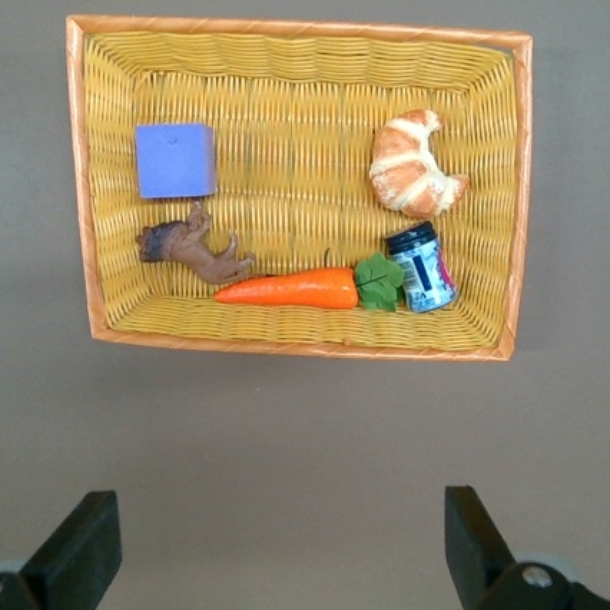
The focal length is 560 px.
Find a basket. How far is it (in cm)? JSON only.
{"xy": [294, 98], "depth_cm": 52.8}
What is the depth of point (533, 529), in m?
0.598
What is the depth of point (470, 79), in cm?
50.5
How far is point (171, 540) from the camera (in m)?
0.602
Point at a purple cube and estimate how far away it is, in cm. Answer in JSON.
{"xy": [176, 155], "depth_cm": 48.2}
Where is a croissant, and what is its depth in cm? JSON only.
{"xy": [411, 185], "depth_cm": 50.2}
